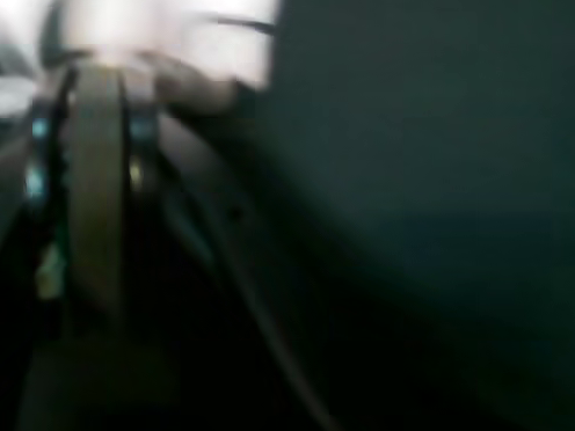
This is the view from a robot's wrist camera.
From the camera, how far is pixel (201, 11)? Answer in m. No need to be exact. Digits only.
0.16
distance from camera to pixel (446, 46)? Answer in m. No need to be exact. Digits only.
0.16
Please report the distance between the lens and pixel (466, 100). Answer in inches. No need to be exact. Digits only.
6
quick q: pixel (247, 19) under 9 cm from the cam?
no
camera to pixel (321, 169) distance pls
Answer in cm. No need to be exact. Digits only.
17
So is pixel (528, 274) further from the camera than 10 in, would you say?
no
